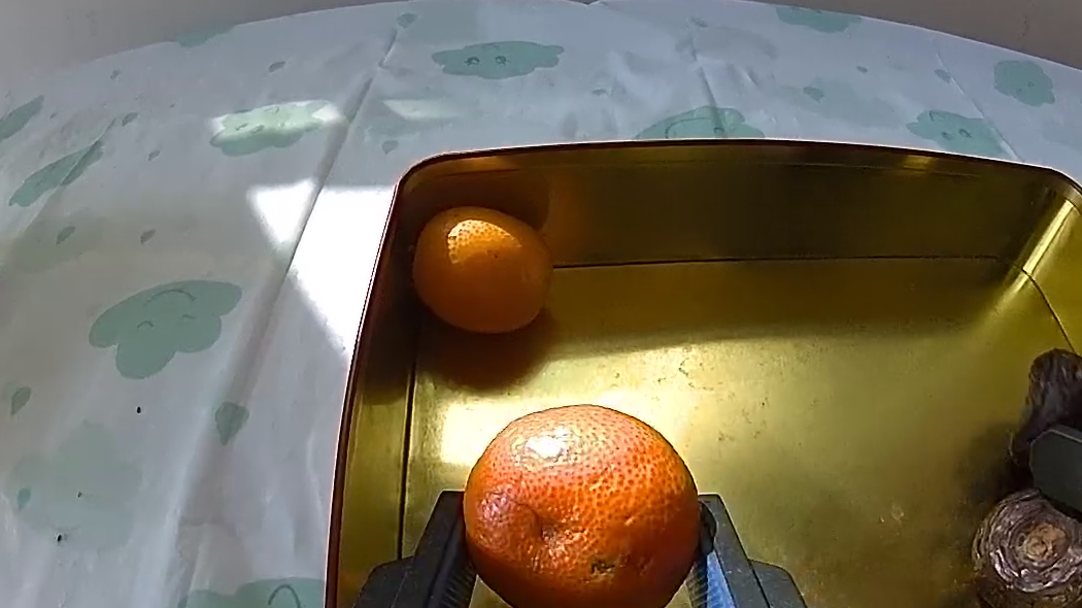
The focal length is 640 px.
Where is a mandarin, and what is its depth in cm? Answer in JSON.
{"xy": [582, 504], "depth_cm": 9.7}
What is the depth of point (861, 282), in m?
0.207
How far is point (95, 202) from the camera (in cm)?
24.4
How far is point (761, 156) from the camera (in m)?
0.178
